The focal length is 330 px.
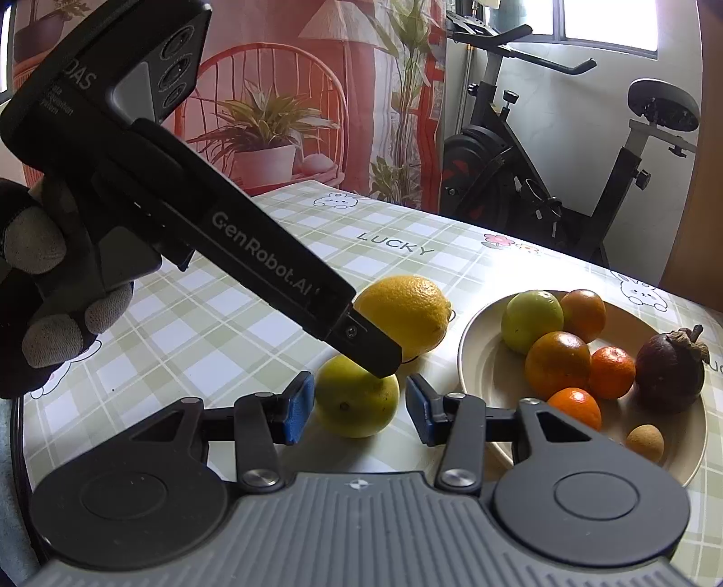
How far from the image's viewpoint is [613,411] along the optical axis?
6.53 inches

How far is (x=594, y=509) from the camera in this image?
1.44 inches

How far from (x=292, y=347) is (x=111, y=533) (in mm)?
209

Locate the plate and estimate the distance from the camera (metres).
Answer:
[478,365], 0.209 metres

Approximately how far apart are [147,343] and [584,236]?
3.384ft

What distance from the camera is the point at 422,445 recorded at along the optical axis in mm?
171

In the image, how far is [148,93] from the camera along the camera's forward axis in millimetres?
99

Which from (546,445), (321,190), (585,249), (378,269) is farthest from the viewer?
(585,249)

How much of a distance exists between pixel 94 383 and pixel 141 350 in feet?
0.170

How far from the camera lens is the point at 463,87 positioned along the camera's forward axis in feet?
4.175

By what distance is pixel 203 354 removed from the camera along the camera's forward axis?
0.235m

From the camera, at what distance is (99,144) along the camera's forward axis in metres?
0.060

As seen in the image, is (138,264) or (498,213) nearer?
(138,264)

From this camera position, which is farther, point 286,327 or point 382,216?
point 382,216

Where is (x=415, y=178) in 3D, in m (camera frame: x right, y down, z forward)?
(0.201, -0.410, 1.096)

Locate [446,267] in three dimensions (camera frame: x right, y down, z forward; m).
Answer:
(0.092, -0.031, 0.338)

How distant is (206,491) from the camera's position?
0.049 m

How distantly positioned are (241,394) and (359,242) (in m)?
0.236
